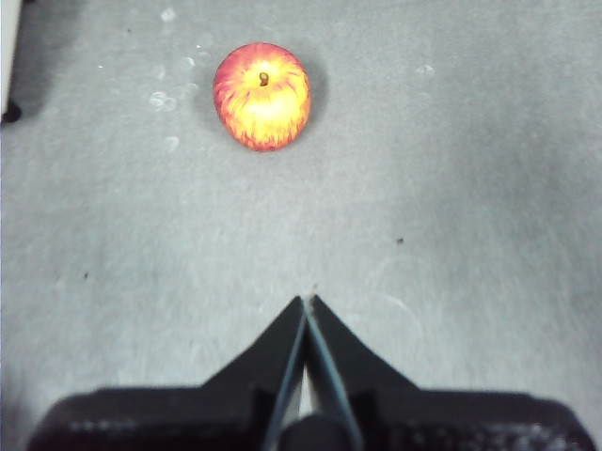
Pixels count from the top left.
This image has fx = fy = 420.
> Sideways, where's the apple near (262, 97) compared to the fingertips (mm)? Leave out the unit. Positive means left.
+33
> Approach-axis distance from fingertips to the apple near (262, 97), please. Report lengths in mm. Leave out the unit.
205
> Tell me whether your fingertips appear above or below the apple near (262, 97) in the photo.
below
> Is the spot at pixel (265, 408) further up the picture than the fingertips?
no
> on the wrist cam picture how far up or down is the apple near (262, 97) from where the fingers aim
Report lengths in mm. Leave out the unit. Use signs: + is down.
-47
